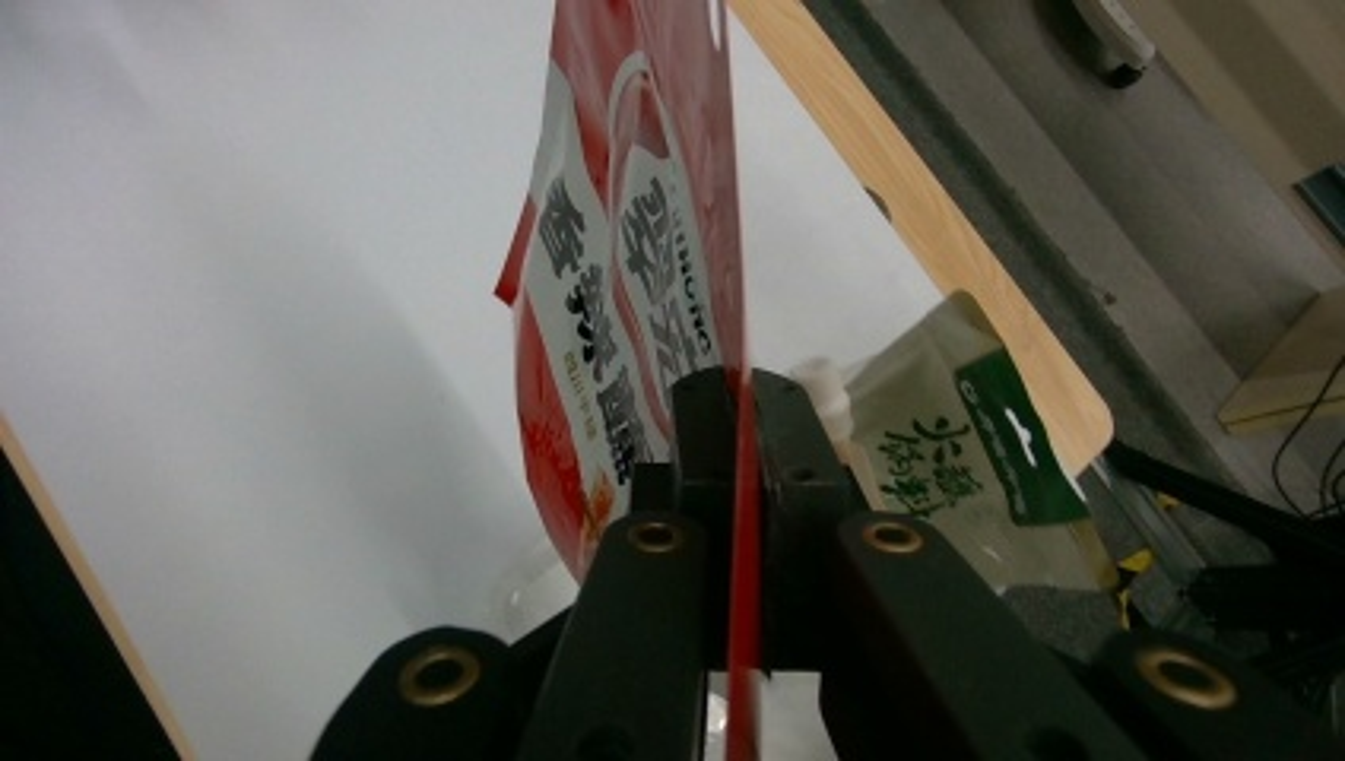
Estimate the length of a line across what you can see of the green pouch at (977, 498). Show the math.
Physical size ≈ 12.4 cm
Edges: (896, 342), (1022, 584)
Size in the image = √((1022 - 896)² + (584 - 342)²) = 273 px
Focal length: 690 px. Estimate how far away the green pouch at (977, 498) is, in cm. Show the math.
Distance = focal length × physical size / size in the image = 690 × 12.4 / 273 = 31.3 cm
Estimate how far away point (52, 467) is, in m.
0.31
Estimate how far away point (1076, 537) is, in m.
0.26
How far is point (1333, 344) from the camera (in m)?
1.37
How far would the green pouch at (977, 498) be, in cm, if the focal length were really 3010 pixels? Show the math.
Distance = focal length × physical size / size in the image = 3010 × 12.4 / 273 = 136.7 cm
